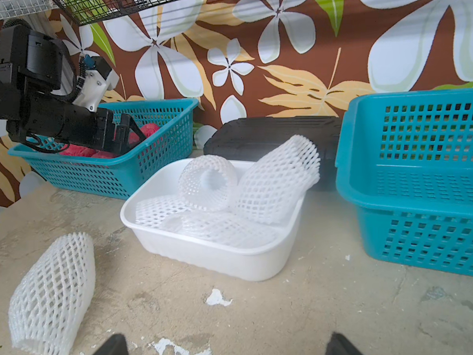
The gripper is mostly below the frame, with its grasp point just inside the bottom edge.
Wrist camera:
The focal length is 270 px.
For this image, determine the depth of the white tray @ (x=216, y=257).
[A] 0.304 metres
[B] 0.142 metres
[A] 0.304 metres
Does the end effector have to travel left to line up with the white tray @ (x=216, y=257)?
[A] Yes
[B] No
[A] Yes
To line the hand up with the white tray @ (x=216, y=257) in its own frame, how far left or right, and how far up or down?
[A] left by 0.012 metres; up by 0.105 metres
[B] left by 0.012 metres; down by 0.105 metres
[B] left by 0.012 metres; down by 0.105 metres
